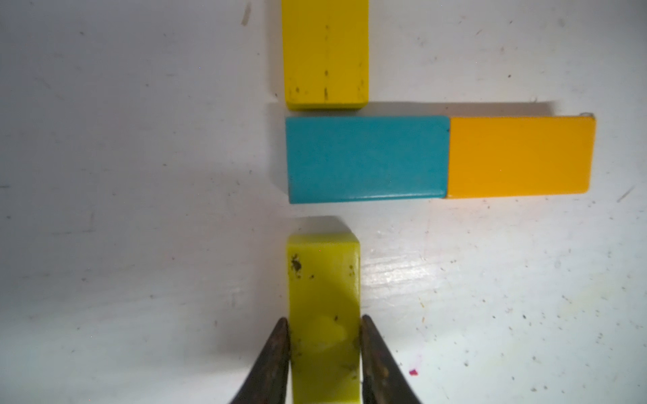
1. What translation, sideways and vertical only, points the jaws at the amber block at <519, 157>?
Slide 2.9 inches right and 2.4 inches up.
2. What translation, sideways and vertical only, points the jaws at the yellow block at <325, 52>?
Slide 0.0 inches right and 3.7 inches up.
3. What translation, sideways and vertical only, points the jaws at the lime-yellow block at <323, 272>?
Slide 0.0 inches right and 1.1 inches up.
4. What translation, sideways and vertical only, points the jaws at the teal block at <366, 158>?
Slide 0.6 inches right and 2.5 inches up.
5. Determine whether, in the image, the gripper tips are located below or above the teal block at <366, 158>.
The gripper tips appear below the teal block at <366, 158> in the image.
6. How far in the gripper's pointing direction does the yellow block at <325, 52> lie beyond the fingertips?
I'd say 1.1 inches.
